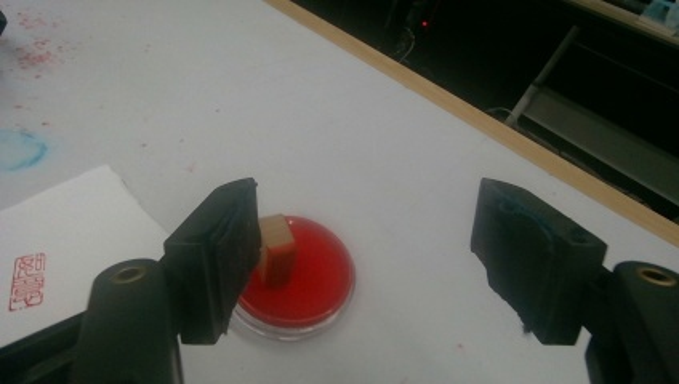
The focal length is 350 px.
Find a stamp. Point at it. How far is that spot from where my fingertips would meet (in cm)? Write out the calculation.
Where the fingertips would meet: at (366, 212), depth ~ 11.2 cm
Stamp: at (281, 247), depth ~ 17.6 cm
Ahead = object depth - fingertip depth = 17.6 - 11.2 = 6.4 cm
Right of the fingertips ~ -3.8 cm
Down from the fingertips ~ 2.1 cm
Total distance = sqrt(ahead**2 + right**2 + down**2) = sqrt(6.4**2 + (-3.8)**2 + 2.1**2) = 7.7 cm
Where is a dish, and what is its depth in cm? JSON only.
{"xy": [324, 284], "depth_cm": 20.6}
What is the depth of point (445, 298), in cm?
23.7
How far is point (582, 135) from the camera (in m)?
1.42
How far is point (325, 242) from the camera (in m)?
0.23
